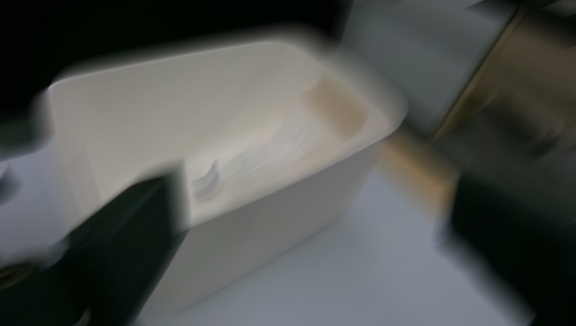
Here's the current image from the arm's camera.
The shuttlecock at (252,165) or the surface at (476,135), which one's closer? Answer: shuttlecock at (252,165)
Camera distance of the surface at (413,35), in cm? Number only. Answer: 130.7
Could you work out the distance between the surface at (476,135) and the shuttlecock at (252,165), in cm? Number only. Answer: 158.7
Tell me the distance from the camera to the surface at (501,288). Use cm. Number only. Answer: 7.4
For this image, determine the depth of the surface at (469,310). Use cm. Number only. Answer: 30.0
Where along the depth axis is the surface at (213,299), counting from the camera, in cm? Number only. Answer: 27.6
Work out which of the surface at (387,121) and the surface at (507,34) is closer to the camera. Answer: surface at (387,121)
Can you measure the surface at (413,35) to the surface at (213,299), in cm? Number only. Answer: 139.3
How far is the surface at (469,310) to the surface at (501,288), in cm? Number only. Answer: 28.8
